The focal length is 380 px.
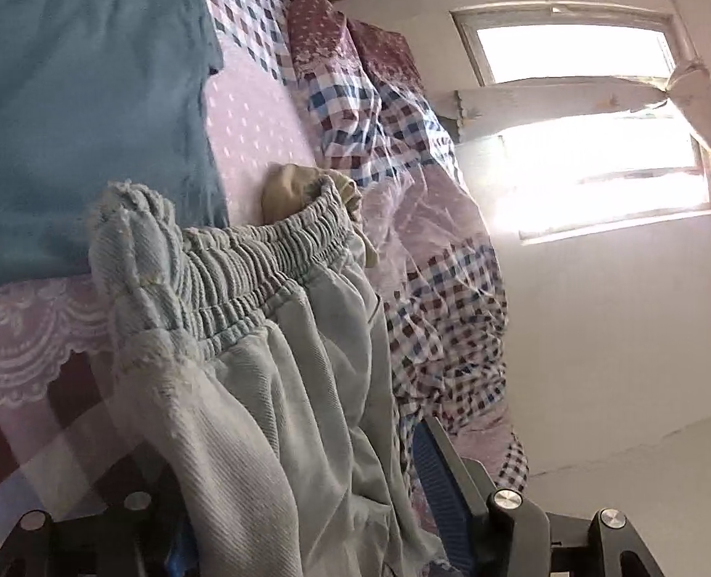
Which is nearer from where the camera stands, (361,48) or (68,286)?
(68,286)

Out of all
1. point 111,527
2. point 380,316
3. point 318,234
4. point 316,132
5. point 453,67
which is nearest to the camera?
point 111,527

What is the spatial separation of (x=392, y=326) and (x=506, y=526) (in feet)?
2.313

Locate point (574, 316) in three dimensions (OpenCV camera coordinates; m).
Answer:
(0.932, 0.093, 1.415)

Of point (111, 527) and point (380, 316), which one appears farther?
point (380, 316)

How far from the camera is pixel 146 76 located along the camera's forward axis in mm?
136

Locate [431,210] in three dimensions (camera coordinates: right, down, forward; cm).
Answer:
(18.5, -19.1, 89.6)

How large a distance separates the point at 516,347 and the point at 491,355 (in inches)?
18.12

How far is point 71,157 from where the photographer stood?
4.08 inches

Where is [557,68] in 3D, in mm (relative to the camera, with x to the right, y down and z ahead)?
(835, -912, 1194)

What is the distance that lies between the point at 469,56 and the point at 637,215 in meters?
0.971

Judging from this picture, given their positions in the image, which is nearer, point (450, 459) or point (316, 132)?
point (450, 459)

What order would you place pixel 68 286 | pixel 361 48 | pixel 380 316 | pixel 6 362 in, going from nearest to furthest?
pixel 6 362 < pixel 68 286 < pixel 380 316 < pixel 361 48

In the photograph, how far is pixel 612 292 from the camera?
1.359m

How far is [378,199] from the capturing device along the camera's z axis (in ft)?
2.294

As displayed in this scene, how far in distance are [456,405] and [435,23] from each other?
136.6cm

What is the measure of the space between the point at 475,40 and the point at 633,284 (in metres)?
1.185

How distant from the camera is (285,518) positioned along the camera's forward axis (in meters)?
0.081

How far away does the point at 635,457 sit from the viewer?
1.443 m

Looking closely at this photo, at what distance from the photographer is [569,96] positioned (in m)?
1.068

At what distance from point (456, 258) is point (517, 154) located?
2.451ft

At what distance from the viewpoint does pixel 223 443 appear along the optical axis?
7.9 centimetres

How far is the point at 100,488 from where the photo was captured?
108 mm
